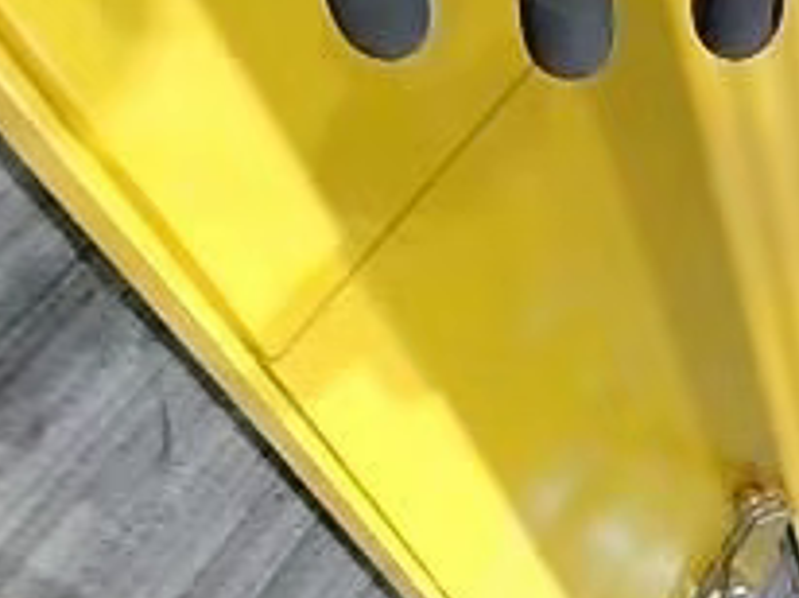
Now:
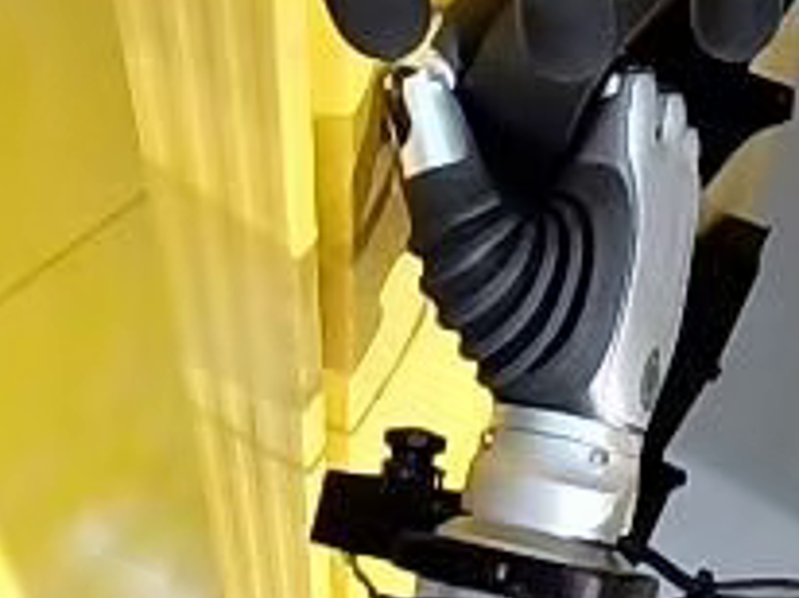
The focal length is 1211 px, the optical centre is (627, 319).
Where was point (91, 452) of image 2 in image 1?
[556, 362]
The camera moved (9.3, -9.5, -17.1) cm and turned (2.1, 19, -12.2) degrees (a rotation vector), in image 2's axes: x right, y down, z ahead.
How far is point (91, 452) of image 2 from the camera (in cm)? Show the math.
Match in image 1: (556, 362)
Lens distortion: small
Without the rotation = (556, 362) rotated by (-2.1, -19, 12.2) degrees = (118, 349)
Disparity in y = 349 - 452 = -103 px
Pixels from centre = 349 - 319 = 30 px
Depth = (focal length * move down - pixels from centre * move ahead) / disparity = (1211 * (-9.5) - 30 * (-17.1)) / (-103) = (-11504.5 - (-513)) / (-103) = -10991.5 / (-103) = 106.7 cm
